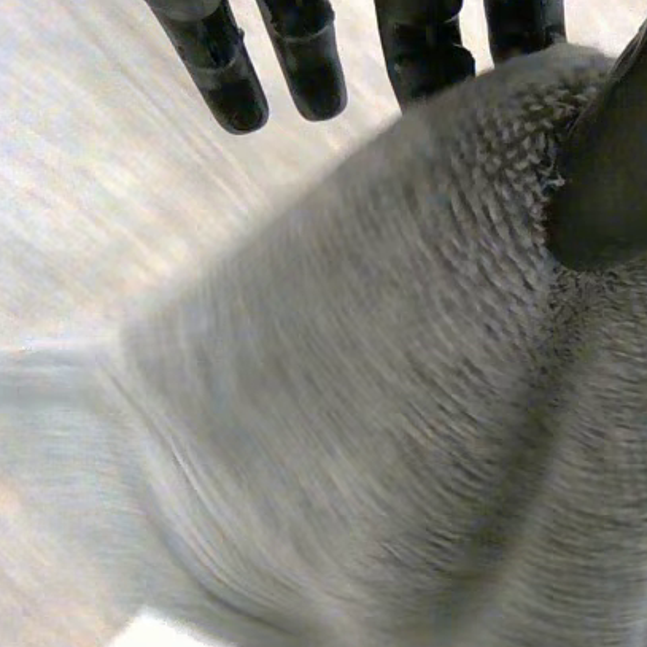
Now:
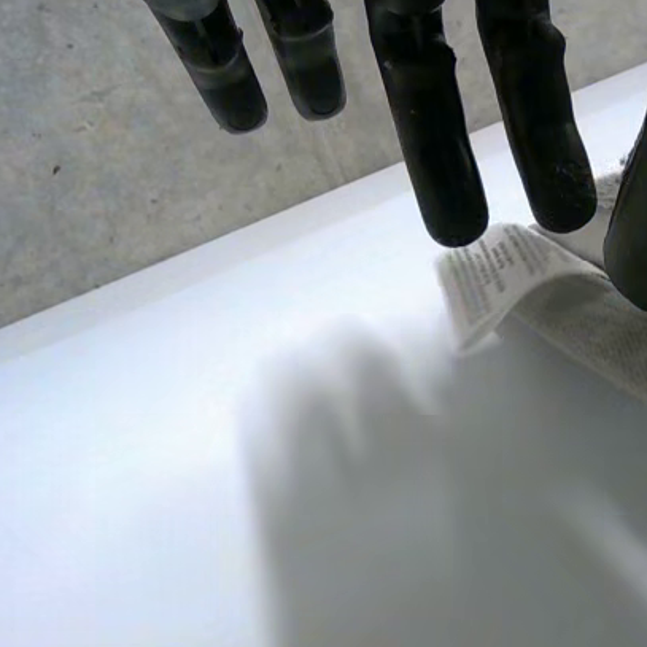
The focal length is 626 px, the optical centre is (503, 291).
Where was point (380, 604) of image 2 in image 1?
out of view
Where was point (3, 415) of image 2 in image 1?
out of view
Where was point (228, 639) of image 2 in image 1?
out of view
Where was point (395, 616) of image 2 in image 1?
out of view
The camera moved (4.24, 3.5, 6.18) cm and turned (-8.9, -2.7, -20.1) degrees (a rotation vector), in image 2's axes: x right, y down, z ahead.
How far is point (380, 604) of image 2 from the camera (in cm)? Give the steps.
Same point in image 1: out of view, so can't triangulate
Depth by eye ≈ 21.4 cm
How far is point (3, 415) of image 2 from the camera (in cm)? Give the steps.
Same point in image 1: out of view, so can't triangulate
Depth by eye ≈ 36.3 cm
